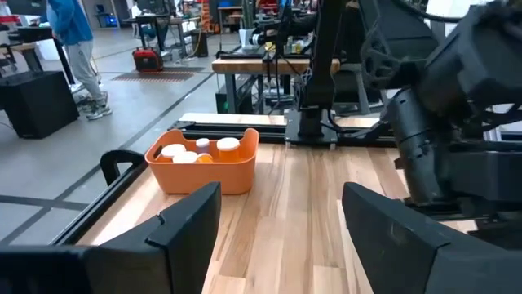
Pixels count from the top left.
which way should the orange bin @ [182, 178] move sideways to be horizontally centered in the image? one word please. right
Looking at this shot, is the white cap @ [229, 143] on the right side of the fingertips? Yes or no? no
